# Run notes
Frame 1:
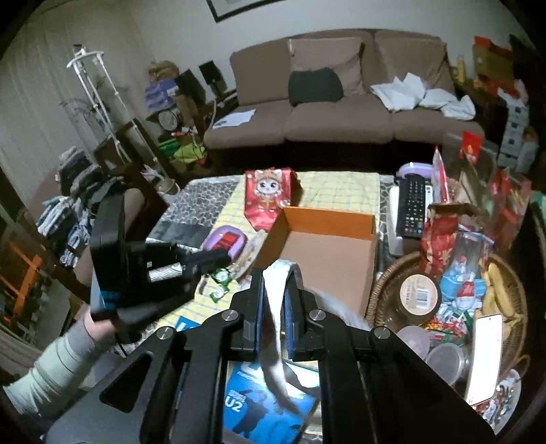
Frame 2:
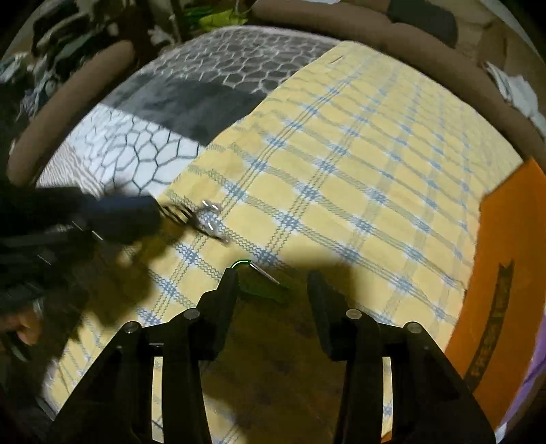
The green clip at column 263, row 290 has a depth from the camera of 12.3 cm.
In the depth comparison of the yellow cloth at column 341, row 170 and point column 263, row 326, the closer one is point column 263, row 326.
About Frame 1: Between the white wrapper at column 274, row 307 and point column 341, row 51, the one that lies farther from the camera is point column 341, row 51.
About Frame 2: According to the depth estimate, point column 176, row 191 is 15.7 cm from the camera.
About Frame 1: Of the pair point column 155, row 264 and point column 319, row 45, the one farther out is point column 319, row 45.
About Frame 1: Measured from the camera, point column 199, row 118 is 155.9 cm away.
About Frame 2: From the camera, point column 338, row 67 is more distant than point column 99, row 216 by 11.6 cm.
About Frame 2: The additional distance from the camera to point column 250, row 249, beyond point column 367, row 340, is 7.1 cm.
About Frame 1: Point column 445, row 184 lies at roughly 31.3 cm from the camera.
